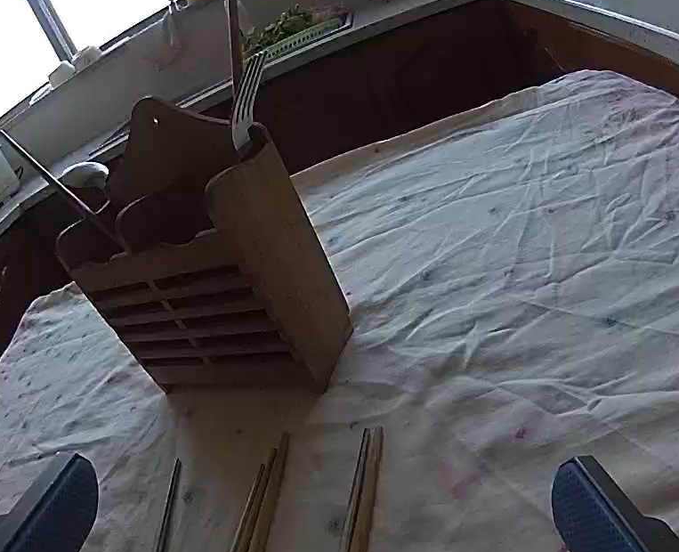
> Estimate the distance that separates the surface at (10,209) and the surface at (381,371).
60.8 inches
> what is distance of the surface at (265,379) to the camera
About 13.1 inches from the camera.
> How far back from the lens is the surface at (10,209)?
I'd estimate 56.8 inches.
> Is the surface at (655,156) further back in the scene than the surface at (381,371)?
yes
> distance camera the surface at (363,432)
I'd estimate 10.9 inches.
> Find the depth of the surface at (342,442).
It's roughly 10.9 inches from the lens.
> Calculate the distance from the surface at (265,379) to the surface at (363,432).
Roughly 3.2 inches in a straight line.
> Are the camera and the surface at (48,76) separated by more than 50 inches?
yes
